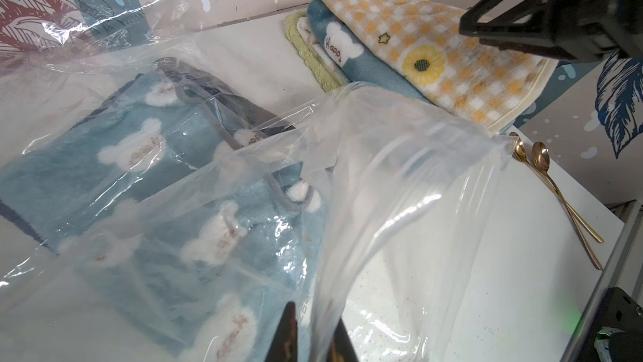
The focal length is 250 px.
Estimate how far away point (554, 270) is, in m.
0.363
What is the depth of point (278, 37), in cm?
49.1
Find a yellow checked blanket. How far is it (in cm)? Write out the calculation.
Position in the image: (445, 63)
Edges: (404, 77), (443, 4)
Size in the image = √((443 - 404)² + (77 - 4)²) = 83 px
Actual size ≈ 11.3 cm
Distance = focal length · actual size / size in the image = 250 · 11.3 / 83 = 34.0 cm
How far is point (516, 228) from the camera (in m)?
0.386
